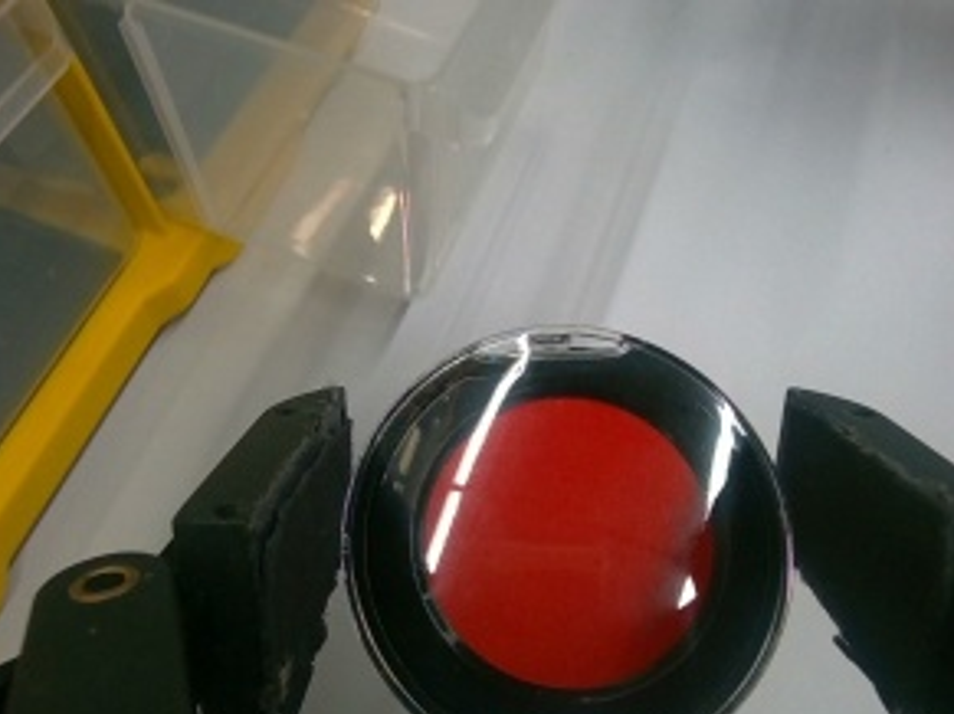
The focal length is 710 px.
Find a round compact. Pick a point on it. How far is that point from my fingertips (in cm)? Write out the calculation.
Where the fingertips would meet: pixel (562, 440), depth ≈ 11.4 cm
Round compact: pixel (572, 542), depth ≈ 8.2 cm
Forward = object depth - fingertip depth = 8.2 - 11.4 = -3.2 cm
Right of the fingertips ≈ -0.1 cm
Down from the fingertips ≈ 1.0 cm
Distance = √(forward² + right² + down²) = √((-3.2)² + (-0.1)² + 1.0²) = 3.4 cm
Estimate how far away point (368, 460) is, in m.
0.09
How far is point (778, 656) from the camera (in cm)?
19.9
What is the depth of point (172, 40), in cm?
14.7
